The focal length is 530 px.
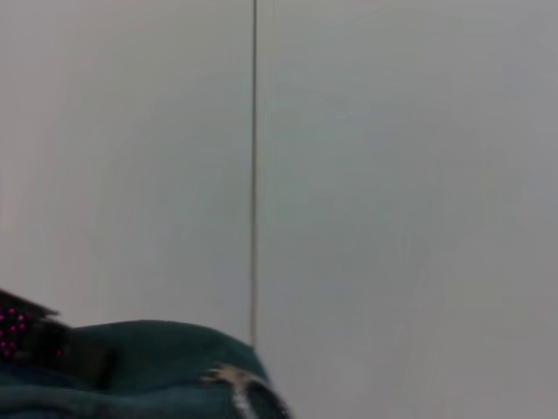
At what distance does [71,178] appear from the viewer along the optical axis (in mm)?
549

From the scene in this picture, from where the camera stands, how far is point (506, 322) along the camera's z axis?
0.365 m

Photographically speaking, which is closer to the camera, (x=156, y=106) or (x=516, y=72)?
(x=516, y=72)

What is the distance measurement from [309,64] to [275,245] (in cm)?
15.8

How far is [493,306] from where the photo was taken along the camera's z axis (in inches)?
14.57

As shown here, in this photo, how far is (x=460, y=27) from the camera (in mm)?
400

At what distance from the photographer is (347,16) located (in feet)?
1.439

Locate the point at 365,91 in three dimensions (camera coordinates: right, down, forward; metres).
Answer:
(0.066, -0.097, 0.429)

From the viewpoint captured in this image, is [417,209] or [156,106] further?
[156,106]

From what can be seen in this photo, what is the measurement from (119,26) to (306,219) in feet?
0.905

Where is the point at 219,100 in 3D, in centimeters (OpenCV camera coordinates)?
(-6.0, -10.1, 48.3)

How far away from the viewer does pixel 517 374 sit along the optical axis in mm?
359

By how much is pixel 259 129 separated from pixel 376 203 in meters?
0.127

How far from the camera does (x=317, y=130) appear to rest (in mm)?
446

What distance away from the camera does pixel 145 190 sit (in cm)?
51.3

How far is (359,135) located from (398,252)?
10.0 centimetres

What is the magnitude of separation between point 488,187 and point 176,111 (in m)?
0.287

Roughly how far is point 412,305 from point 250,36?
271 millimetres

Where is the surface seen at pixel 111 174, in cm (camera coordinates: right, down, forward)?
(-17.3, -3.7, 52.8)

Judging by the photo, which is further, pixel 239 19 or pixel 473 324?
pixel 239 19

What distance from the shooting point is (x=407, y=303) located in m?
0.400
